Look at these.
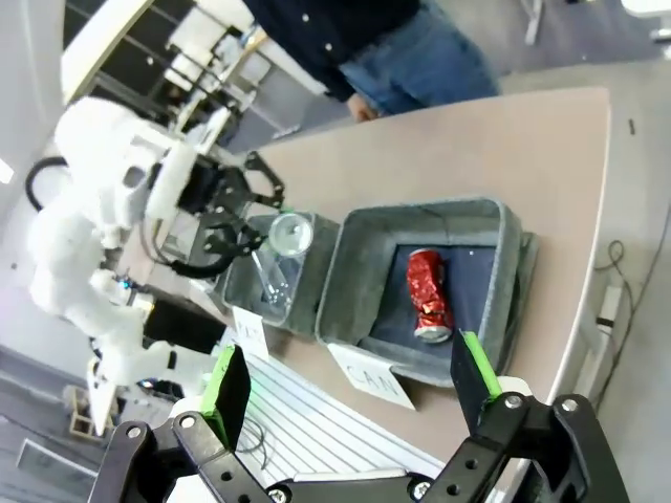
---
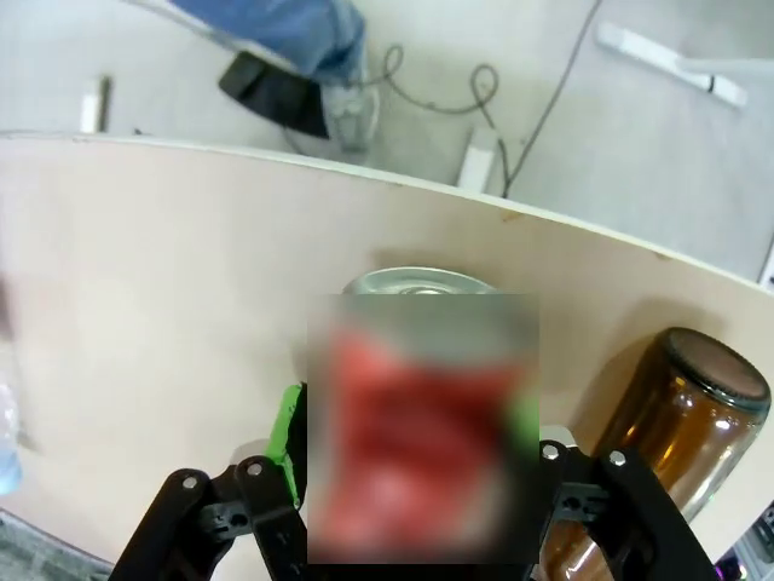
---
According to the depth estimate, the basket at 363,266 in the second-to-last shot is 62.9 cm from the camera.
